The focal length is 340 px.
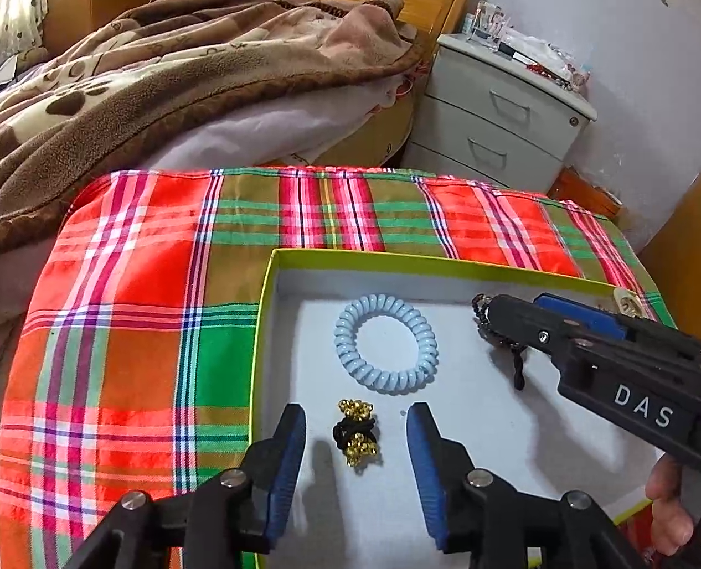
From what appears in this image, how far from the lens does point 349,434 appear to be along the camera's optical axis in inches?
5.02

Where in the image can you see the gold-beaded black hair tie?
(355, 439)

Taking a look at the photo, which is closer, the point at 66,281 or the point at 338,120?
the point at 66,281

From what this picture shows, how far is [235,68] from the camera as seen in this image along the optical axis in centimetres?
38.4

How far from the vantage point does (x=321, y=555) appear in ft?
0.343

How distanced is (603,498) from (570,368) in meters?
0.132

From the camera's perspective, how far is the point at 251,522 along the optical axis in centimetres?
6.1

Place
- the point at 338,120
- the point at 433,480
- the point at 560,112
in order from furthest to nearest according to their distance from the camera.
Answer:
the point at 560,112, the point at 338,120, the point at 433,480

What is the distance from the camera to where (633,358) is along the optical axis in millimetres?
81

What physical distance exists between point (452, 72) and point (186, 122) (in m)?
0.622

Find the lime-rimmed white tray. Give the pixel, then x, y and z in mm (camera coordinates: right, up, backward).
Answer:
(263, 364), at (-36, -32, -135)

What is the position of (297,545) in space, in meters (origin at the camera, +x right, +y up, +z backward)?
(-0.022, -0.103, -0.106)

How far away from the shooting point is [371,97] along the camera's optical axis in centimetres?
55.7

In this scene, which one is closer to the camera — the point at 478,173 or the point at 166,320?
the point at 166,320

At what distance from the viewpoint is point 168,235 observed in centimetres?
18.9

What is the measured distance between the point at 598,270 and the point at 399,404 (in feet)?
0.830

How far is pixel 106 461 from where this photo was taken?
0.108 m

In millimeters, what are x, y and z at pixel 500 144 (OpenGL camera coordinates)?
(364, 355, -732)

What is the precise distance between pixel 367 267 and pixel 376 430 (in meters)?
0.081
